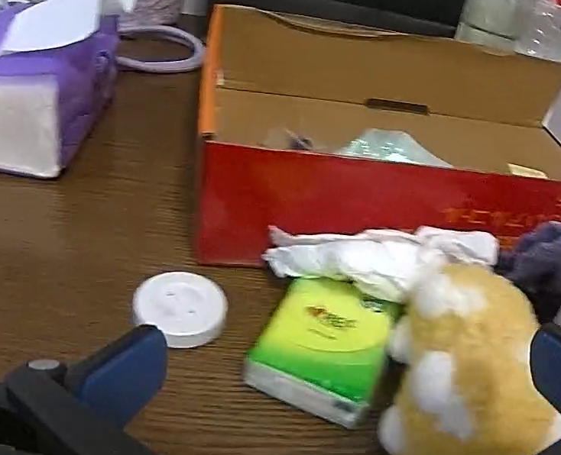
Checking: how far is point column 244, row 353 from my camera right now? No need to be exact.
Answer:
Approx. 10 inches
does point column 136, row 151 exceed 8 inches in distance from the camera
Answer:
Yes
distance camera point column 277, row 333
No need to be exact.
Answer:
Approx. 9 inches
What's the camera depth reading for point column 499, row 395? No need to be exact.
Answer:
Approx. 7 inches
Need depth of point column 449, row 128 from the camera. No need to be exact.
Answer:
Approx. 18 inches
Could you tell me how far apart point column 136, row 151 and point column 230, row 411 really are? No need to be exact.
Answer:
Approx. 8 inches
